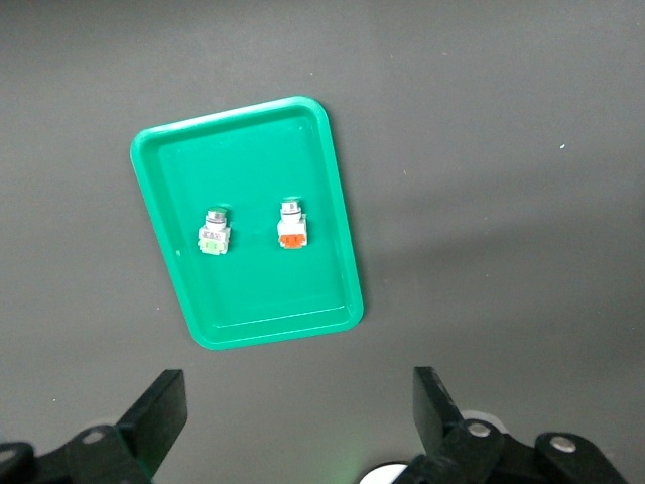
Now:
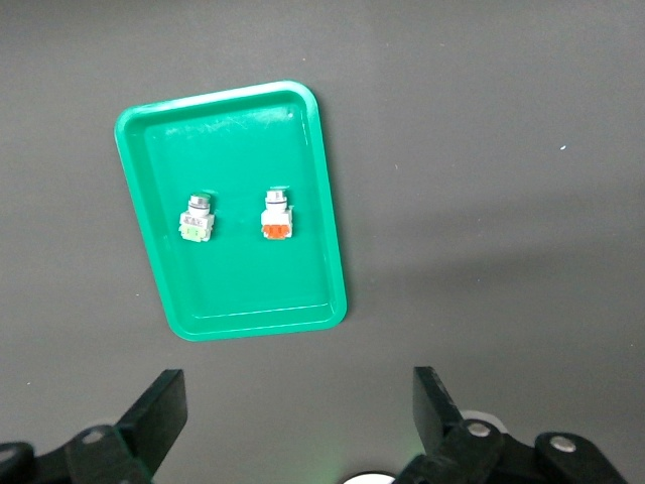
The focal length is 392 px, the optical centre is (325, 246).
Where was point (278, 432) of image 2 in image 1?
[301, 431]
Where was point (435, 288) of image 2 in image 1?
[447, 286]
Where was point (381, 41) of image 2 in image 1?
[385, 53]
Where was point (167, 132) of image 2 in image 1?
[181, 150]
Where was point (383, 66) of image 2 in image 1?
[388, 76]
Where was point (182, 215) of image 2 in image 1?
[200, 230]
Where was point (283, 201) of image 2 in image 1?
[298, 211]
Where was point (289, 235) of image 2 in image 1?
[305, 243]
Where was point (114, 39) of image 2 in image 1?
[124, 63]
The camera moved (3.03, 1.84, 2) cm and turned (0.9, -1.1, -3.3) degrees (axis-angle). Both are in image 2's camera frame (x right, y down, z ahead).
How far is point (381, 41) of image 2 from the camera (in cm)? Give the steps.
Match in image 1: (385, 53)
Lens distortion: small
Without the rotation = (385, 53) rotated by (-0.9, 1.1, 3.3) degrees = (403, 64)
Disparity in y = 64 − 41 = 23 px
Pixels from centre = 64 − 246 = -182 px
Depth = (focal length × move down − pixels from centre × move ahead) ÷ disparity = (392 × 1.84 − (-182) × 2) ÷ 23 = (721.28 − (-364)) ÷ 23 = 1085.28 ÷ 23 = 47.2 cm
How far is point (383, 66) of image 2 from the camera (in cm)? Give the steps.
Match in image 1: (388, 76)
Lens distortion: small
Without the rotation = (388, 76) rotated by (-0.9, 1.1, 3.3) degrees = (405, 87)
Disparity in x = 405 − 383 = 22 px
Pixels from centre = 405 − 325 = 80 px
Depth = (focal length × move right − pixels from centre × move ahead) ÷ disparity = (392 × 3.03 − 80 × 2) ÷ 22 = (1187.76 − 160) ÷ 22 = 1027.76 ÷ 22 = 46.7 cm
